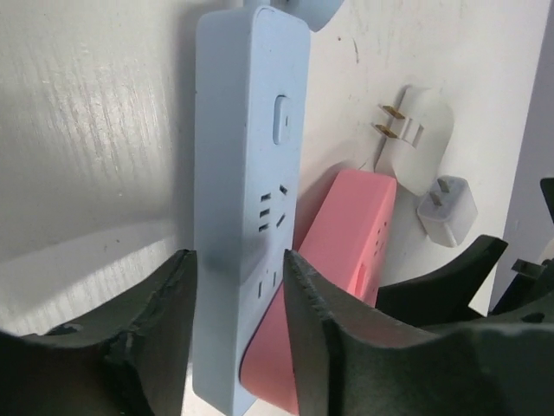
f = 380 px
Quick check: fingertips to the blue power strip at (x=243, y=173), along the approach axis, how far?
Roughly 1.7cm ahead of the tips.
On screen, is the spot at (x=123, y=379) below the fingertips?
Yes.
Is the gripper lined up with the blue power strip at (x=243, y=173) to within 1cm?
no
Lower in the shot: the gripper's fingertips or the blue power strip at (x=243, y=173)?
The gripper's fingertips are lower in the shot.
